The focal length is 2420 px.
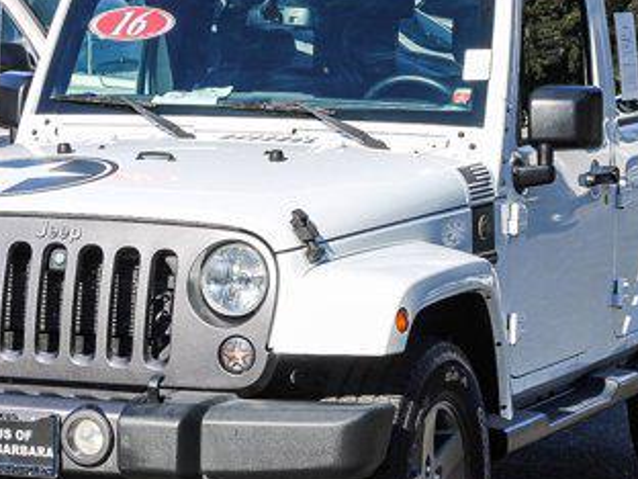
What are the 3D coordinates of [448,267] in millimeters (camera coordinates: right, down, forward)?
(346, 74, 6471)

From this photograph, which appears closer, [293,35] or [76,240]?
[76,240]

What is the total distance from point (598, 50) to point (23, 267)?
2.76 m

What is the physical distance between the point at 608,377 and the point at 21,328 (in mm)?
2517

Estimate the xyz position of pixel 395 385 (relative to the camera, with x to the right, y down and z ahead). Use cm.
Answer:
(20, 38, 629)

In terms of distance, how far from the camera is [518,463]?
941 cm

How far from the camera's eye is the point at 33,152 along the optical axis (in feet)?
24.3

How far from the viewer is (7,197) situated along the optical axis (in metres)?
6.50

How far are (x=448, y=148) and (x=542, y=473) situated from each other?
7.32ft

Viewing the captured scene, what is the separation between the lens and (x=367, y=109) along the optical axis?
295 inches

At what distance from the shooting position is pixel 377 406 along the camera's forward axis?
6.09m

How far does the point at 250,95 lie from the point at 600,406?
1.54m

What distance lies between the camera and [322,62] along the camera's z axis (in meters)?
7.58

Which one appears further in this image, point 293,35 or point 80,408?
point 293,35

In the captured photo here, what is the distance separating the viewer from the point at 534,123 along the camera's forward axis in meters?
7.30

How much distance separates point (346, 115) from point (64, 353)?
5.12ft

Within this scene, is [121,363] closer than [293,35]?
Yes

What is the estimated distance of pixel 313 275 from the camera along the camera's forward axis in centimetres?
618

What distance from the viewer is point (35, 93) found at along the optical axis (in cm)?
799

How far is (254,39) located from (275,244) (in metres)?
1.62

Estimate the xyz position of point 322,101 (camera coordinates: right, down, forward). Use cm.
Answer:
(1, -43, 752)
